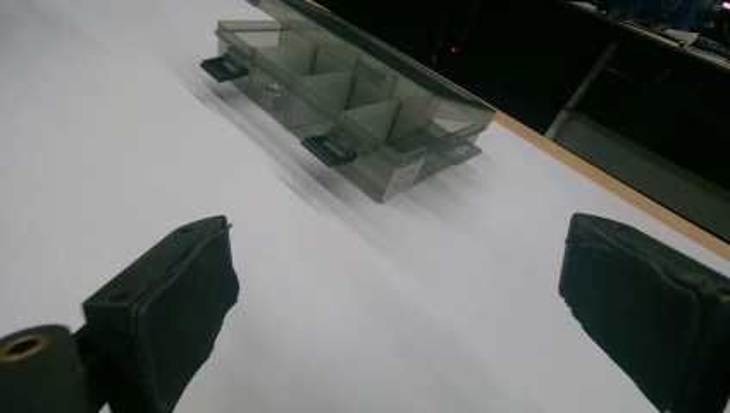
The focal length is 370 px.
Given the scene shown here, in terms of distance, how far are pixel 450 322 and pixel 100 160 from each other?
210 millimetres

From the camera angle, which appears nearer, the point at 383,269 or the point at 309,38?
the point at 383,269

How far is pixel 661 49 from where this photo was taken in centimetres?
88.3

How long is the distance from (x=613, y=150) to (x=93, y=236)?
176.8cm

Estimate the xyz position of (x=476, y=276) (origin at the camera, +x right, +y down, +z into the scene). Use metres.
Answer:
(0.068, 0.041, 0.226)

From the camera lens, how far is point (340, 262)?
203 mm

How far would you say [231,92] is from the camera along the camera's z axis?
303mm

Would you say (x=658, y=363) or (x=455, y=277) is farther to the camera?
(x=455, y=277)

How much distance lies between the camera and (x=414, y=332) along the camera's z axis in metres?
0.183

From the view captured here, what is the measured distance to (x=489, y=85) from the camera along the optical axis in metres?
1.825

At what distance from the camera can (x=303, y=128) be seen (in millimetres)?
268

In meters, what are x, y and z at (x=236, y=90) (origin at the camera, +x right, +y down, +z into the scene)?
(-0.104, -0.097, 0.307)

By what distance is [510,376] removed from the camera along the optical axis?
0.593 feet

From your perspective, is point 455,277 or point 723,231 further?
point 723,231

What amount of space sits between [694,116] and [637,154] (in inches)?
8.52

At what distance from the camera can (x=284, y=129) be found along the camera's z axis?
0.284 m

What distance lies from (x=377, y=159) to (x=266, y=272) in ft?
0.315
